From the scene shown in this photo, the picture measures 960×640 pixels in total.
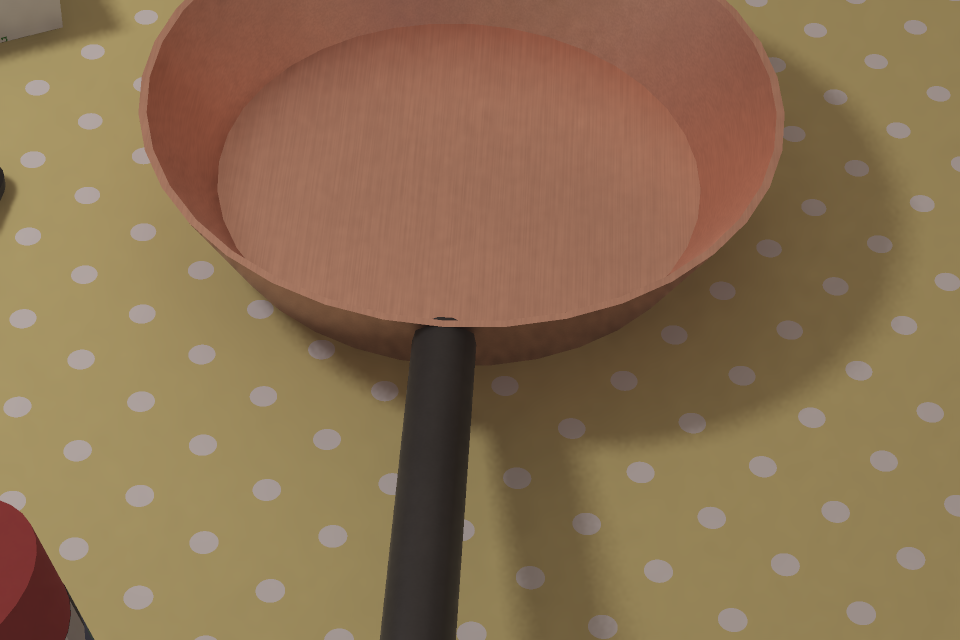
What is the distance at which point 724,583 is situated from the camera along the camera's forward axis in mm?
764

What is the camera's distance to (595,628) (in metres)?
0.750

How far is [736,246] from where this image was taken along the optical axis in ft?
2.873

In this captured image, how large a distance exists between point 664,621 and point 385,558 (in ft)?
0.310

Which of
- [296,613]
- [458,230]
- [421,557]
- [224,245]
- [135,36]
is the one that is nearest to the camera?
[421,557]

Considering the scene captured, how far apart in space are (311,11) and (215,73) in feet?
0.185

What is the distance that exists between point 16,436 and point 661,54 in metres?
0.304

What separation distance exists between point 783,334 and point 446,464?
178 mm

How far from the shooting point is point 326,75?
930 millimetres

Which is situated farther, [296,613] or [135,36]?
[135,36]

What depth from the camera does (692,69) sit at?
0.914m

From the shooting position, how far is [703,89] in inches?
35.74

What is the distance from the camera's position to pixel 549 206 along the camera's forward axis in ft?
2.891

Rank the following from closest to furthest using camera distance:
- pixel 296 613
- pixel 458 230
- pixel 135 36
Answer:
pixel 296 613 → pixel 458 230 → pixel 135 36

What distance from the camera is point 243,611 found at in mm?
749

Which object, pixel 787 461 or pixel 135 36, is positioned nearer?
pixel 787 461

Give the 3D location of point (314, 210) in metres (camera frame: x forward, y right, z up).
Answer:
(0.875, -0.063, 0.041)

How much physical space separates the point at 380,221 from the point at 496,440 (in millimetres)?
113

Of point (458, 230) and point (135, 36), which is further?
point (135, 36)

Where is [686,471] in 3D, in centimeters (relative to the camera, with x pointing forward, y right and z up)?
(79.7, 7.1, -5.2)

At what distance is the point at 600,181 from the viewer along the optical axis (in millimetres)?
892

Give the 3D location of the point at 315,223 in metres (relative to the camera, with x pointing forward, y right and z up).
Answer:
(0.870, -0.062, 0.036)

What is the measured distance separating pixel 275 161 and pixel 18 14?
13.2 cm
